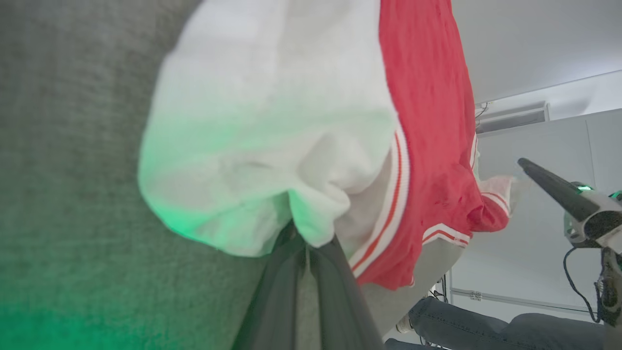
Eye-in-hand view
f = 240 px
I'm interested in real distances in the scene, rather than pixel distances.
- dist the spot at pixel (477, 282) to the spot at pixel (406, 334): 31 inches
- depth of the spot at pixel (477, 282): 57 inches
- camera proximity the spot at pixel (497, 60) vs the spot at pixel (478, 14): the spot at pixel (478, 14)
- the spot at pixel (427, 323) depth: 36 inches
- camera range to the spot at pixel (406, 334): 40 inches
